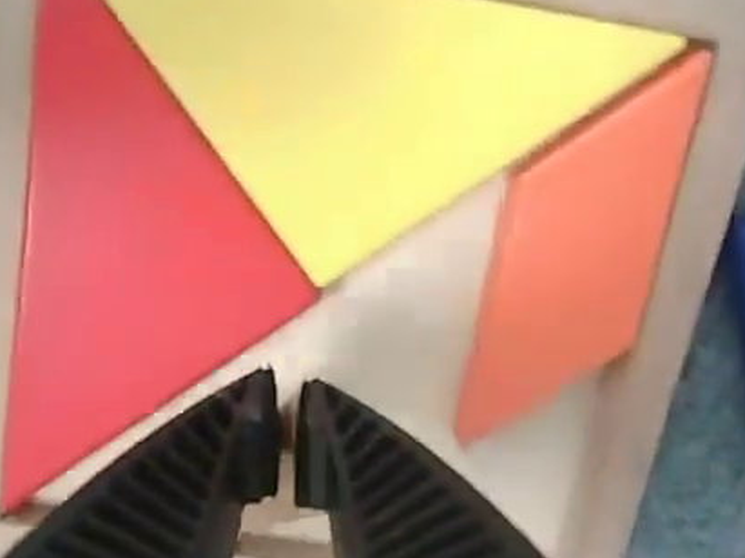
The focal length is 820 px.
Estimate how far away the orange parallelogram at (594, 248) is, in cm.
13.4
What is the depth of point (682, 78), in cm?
12.7
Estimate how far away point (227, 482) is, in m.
0.10
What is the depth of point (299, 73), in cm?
12.5
